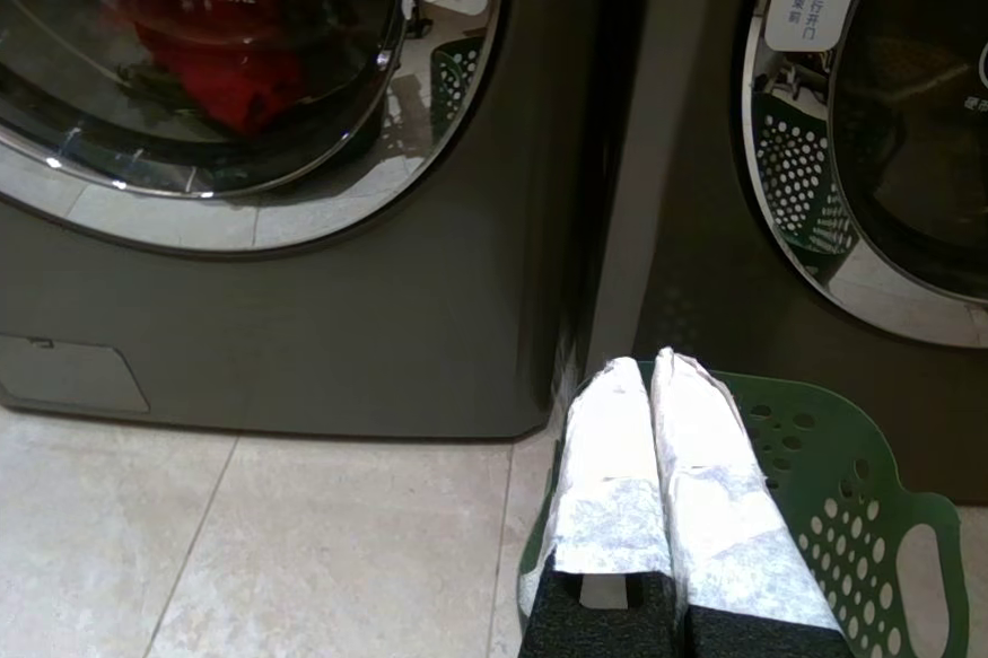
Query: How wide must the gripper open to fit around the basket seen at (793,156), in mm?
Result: 55 mm.
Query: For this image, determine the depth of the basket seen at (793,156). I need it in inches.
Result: 22.9 in.
